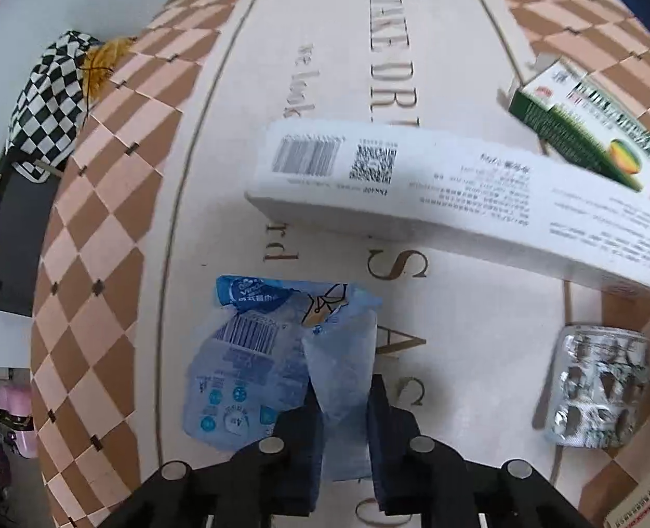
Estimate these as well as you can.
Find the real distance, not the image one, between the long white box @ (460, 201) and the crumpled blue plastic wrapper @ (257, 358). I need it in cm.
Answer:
10.4 centimetres
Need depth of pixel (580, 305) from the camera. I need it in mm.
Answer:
110 millimetres
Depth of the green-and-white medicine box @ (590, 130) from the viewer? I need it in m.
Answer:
0.105 metres
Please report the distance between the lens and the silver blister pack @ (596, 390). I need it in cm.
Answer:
9.3 centimetres
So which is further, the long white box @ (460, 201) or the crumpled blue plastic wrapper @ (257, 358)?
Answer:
the crumpled blue plastic wrapper
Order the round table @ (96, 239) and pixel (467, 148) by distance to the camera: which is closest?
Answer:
pixel (467, 148)
